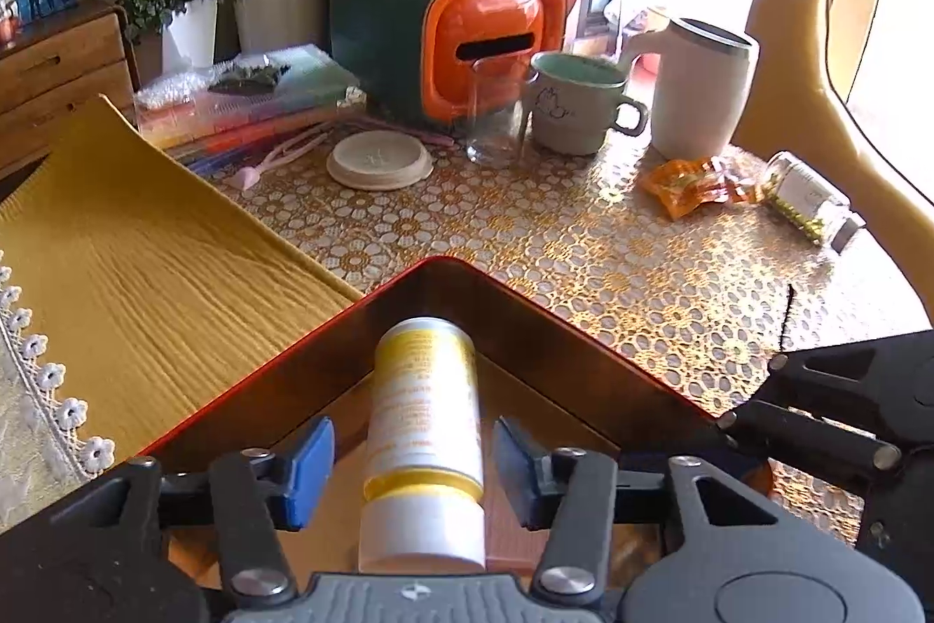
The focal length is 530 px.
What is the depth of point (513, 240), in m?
0.356
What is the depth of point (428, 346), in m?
0.214
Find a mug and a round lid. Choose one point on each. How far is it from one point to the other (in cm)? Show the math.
Mug: pixel (572, 104), depth ≈ 39.8 cm
Round lid: pixel (378, 158), depth ≈ 41.3 cm
Difference across the image ≈ 16.7 cm
Depth difference = 41.3 - 39.8 = 1.5 cm
Straight-line distance = sqrt(difference across the image^2 + depth difference^2) = sqrt(16.7^2 + 1.5^2) = 16.8 cm
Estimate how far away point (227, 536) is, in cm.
6.9
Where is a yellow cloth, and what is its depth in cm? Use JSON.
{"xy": [138, 283], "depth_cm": 31.4}
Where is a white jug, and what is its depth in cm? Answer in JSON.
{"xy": [703, 88], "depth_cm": 38.1}
